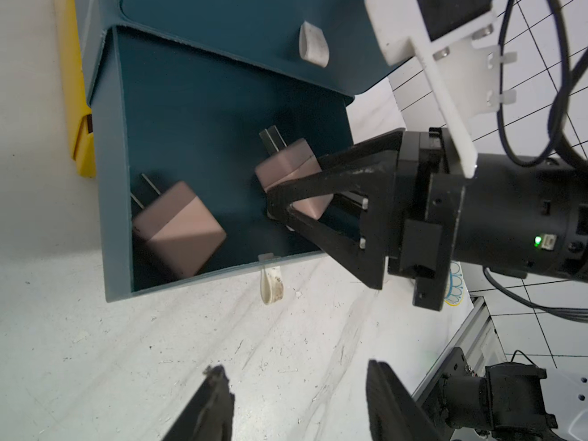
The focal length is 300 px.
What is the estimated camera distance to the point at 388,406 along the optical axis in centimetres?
7.6

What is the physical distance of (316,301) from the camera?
374mm

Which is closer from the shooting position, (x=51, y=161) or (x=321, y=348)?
(x=51, y=161)

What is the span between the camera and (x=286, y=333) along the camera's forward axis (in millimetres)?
332

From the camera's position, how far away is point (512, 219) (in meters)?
0.139

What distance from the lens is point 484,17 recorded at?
4.28 inches

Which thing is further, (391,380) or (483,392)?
(483,392)

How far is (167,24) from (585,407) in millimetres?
507

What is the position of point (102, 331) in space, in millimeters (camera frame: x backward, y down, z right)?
(-222, 75, -140)

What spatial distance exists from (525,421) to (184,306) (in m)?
0.413

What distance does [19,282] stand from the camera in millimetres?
198

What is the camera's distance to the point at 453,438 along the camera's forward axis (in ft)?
1.586

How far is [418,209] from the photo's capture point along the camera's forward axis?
5.76 inches

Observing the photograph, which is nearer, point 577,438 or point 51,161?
point 51,161

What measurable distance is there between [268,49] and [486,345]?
2.331 feet

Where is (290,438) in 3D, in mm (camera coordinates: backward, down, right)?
(-304, 198, -4)

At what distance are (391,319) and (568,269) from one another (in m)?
0.353

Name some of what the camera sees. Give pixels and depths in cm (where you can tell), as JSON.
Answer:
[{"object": "peach-pink plug", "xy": [283, 165], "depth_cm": 19.4}, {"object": "open drawer", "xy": [114, 177]}]
